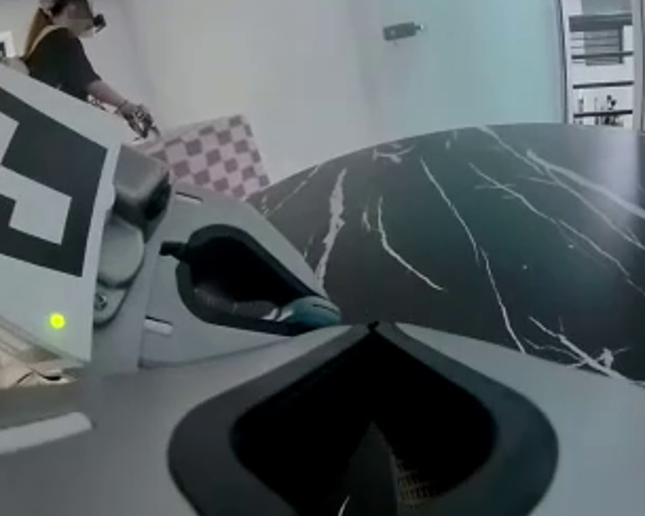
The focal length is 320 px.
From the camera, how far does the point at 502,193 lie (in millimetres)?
355

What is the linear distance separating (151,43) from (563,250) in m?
3.031

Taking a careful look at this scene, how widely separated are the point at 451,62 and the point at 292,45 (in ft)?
3.182

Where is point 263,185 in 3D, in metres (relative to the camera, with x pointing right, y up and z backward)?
(-0.327, 0.383, -1.707)

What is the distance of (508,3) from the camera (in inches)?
40.79

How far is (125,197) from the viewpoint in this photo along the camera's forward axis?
0.118 meters

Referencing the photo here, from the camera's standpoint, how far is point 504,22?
1.104 meters

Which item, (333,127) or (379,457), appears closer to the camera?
(379,457)

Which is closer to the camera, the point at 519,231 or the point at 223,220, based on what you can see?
the point at 223,220

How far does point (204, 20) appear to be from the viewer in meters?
1.815

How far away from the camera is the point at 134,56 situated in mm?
2288

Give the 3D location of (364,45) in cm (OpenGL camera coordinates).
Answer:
(20.3, 115.4, -147.8)

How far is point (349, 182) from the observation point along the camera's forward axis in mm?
519

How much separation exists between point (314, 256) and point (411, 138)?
0.430 metres

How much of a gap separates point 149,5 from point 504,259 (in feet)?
9.914

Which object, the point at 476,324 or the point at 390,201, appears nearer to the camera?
the point at 476,324

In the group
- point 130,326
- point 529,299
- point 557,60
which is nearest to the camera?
point 130,326

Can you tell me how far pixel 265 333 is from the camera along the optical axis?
0.167 meters

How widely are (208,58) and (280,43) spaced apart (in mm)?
653

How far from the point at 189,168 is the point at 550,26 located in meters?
1.860

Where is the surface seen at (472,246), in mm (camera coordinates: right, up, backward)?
(147, 7, -296)

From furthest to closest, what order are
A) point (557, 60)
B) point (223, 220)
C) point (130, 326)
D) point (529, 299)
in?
point (557, 60) → point (529, 299) → point (223, 220) → point (130, 326)

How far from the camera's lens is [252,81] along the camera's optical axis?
1.933 meters
